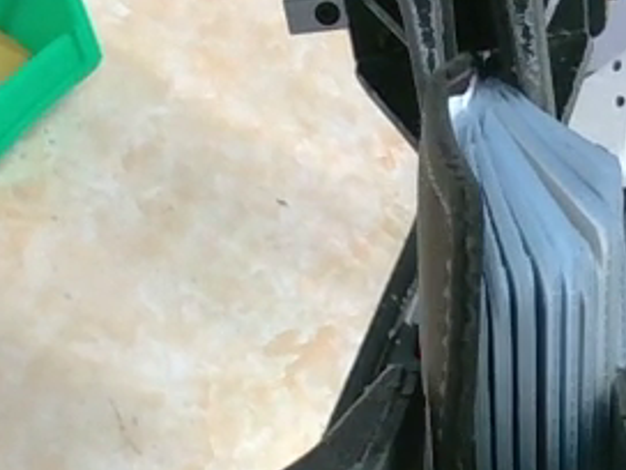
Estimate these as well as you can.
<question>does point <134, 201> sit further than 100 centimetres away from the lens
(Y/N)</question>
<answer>N</answer>
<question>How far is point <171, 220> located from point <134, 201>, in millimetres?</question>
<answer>~23 millimetres</answer>
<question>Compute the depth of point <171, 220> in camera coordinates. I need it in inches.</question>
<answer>Somewhere near 24.4 inches.</answer>
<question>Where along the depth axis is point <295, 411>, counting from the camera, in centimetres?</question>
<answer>Its depth is about 57.4 centimetres.</answer>
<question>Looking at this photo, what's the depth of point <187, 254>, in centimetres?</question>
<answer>Estimated at 60.8 centimetres.</answer>
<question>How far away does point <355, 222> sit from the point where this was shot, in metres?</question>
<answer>0.681 metres from the camera.</answer>
